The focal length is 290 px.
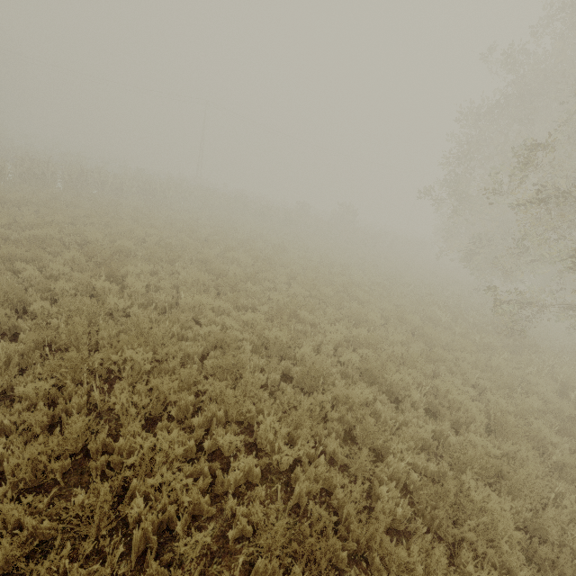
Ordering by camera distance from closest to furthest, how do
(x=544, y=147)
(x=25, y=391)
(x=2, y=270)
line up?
(x=25, y=391)
(x=2, y=270)
(x=544, y=147)

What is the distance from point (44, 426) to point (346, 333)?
21.9 feet

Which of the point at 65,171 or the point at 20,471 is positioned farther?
the point at 65,171

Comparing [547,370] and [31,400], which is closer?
[31,400]

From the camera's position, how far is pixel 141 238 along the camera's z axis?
12.7 meters

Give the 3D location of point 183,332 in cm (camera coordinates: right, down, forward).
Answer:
(-239, 102, 657)

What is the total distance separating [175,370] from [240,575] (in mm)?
3066

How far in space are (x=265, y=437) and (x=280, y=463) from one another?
44 cm

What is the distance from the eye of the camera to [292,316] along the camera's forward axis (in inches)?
356

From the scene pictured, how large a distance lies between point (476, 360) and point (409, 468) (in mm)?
5268

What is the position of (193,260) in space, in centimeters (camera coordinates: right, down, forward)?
(-375, -109, 1148)

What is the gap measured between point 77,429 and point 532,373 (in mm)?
11297

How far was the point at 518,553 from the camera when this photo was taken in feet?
12.4

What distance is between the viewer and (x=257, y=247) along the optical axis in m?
15.7

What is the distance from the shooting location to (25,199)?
12477 mm

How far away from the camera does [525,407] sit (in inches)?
258

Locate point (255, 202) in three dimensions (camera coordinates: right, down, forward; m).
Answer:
(-3.41, -8.82, 29.86)

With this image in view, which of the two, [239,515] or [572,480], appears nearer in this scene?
[239,515]

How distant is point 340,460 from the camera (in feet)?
15.1

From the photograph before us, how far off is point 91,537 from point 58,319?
14.4 feet

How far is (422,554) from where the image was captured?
340 centimetres

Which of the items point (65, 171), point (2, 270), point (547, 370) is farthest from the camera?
point (65, 171)
